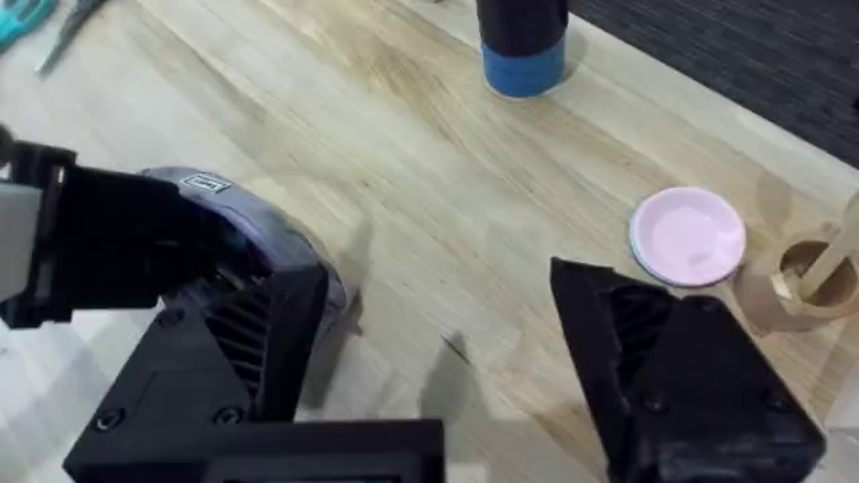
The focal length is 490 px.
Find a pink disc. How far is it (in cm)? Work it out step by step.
Location: (687, 228)
Edge pixels: (687, 188), (687, 286)
Span in pixels = 286 - 188 = 98 px
Real span ≈ 7.9 cm
Distance from the camera = focal length × real span / span in pixels = 490 × 7.9 / 98 = 39.5 cm
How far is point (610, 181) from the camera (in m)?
0.417
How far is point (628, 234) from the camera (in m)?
0.399
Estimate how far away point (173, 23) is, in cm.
57.4
